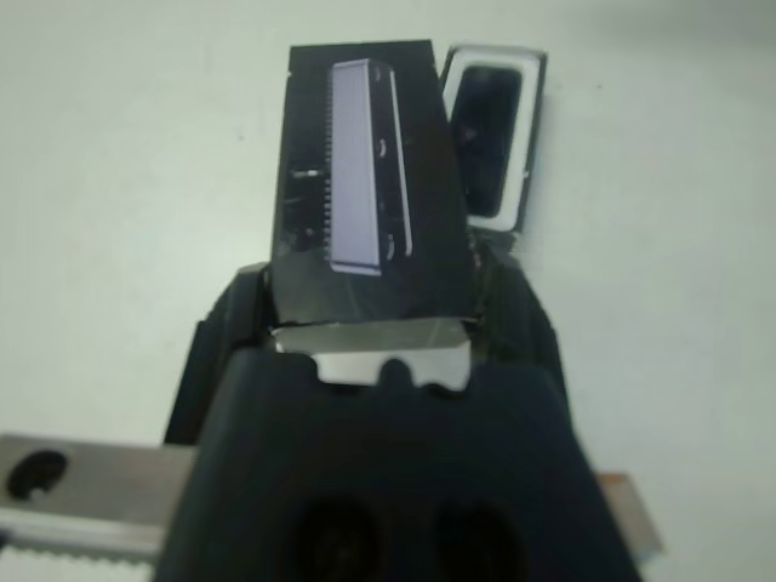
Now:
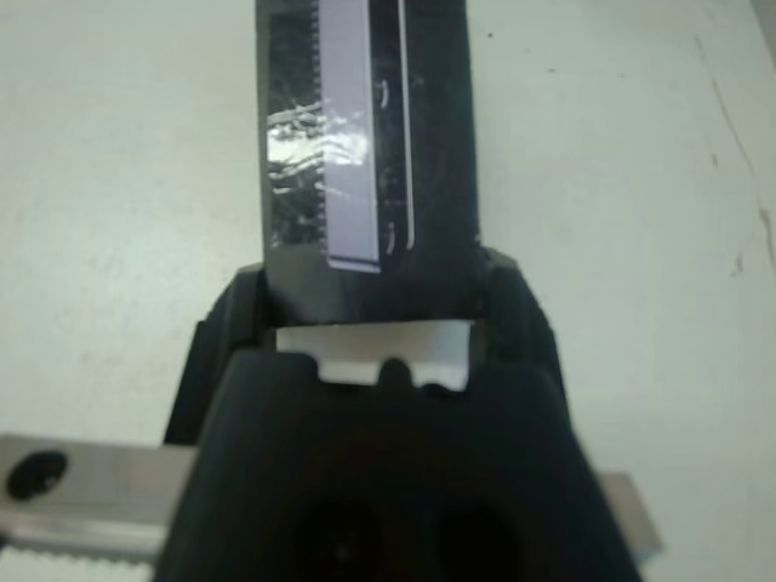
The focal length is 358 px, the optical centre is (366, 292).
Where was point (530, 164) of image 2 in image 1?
[635, 184]
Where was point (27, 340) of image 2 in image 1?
[251, 252]
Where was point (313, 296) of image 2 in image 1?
moved
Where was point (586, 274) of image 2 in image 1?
[676, 281]
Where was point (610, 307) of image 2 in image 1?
[697, 313]
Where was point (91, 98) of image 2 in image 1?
hidden
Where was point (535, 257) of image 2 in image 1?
[626, 259]
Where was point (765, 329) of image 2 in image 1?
out of view
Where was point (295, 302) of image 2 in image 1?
moved
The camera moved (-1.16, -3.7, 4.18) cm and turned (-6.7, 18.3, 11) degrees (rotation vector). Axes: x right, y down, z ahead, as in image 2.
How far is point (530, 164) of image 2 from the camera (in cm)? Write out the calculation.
Match in image 1: (635, 184)
Lens distortion: small
Corrected for the turn = (635, 184) rotated by (6.7, -18.3, -11) degrees = (470, 123)
Parallax in x = 470 − 530 = -60 px
Pixels from centre = 470 − 366 = 104 px
Depth = (focal length × move right − pixels from centre × move ahead) / parallax = (358 × (-1.16) − 104 × 4.18) / (-60) = (-415.28 − 434.72) / (-60) = -850 / (-60) = 14.2 cm
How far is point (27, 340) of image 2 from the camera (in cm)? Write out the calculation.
Match in image 1: (251, 252)
Lens distortion: small
Corrected for the turn = (251, 252) rotated by (6.7, -18.3, -11) degrees = (90, 237)
Parallax in y = 237 − 340 = -103 px
Pixels from centre = 237 − 292 = -55 px
Depth = (focal length × move down − pixels from centre × move ahead) / parallax = (358 × (-3.7) − (-55) × 4.18) / (-103) = (-1324.6 − (-229.9)) / (-103) = -1094.7 / (-103) = 10.6 cm
